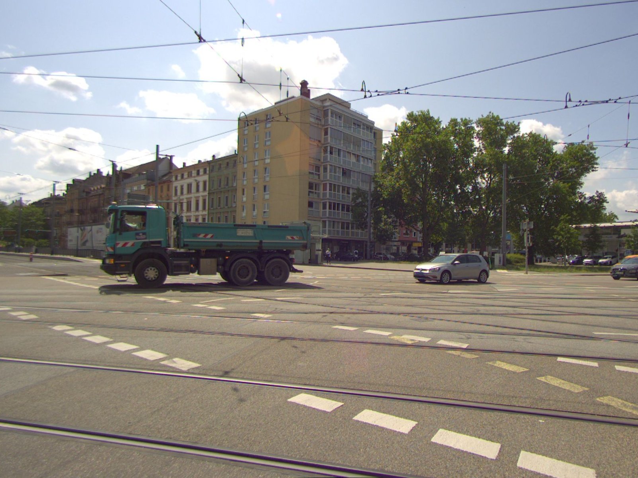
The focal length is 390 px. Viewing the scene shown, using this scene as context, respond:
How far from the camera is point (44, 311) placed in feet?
27.1

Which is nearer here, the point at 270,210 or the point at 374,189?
the point at 374,189

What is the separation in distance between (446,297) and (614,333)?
5.03m

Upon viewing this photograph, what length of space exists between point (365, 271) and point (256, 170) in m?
43.8

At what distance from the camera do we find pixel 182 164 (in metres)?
79.7

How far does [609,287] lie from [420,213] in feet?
118

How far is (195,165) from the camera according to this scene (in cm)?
7688

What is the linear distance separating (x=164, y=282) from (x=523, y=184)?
46.4m

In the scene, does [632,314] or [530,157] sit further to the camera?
[530,157]

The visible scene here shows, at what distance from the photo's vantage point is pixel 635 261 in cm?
2473

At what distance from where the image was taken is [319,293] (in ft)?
40.8

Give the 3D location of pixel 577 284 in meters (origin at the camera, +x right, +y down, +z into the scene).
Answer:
(11.59, 1.96, 16.97)

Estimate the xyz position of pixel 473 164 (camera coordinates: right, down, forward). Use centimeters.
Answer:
(1962, -913, 4885)

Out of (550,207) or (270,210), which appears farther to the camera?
(270,210)

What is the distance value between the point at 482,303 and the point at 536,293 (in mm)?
4151

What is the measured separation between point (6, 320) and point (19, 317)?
0.94 ft

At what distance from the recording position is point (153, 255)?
14.8 m

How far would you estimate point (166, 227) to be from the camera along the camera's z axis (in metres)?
14.5

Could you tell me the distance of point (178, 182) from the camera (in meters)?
81.5

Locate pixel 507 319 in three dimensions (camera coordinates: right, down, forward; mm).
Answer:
(3939, 1609, 7980)

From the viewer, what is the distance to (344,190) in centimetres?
6211

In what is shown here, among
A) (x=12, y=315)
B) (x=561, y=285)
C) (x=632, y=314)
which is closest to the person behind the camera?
(x=12, y=315)

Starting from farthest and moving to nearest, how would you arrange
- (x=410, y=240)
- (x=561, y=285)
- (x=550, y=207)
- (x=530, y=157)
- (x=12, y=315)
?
(x=410, y=240) > (x=530, y=157) > (x=550, y=207) > (x=561, y=285) > (x=12, y=315)
